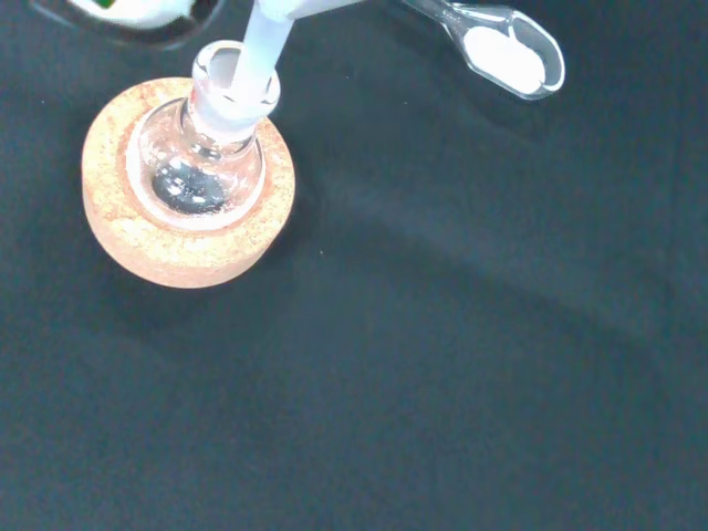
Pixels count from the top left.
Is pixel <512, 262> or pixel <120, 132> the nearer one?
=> Pixel <120, 132>.
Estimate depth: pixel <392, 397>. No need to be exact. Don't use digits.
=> Twenty-nine centimetres.
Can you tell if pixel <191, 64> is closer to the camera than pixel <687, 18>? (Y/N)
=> Y.
